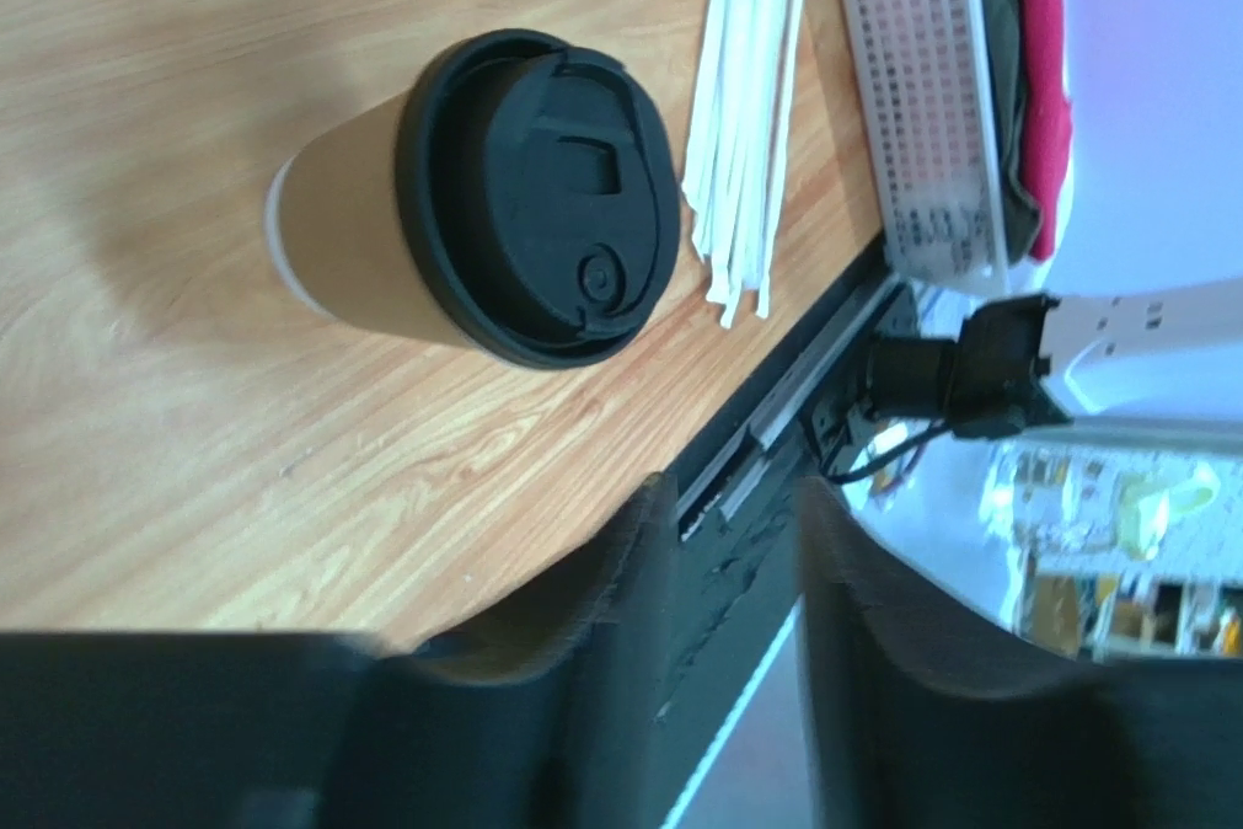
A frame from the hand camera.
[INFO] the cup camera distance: 18.3 centimetres
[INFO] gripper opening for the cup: 11.3 centimetres
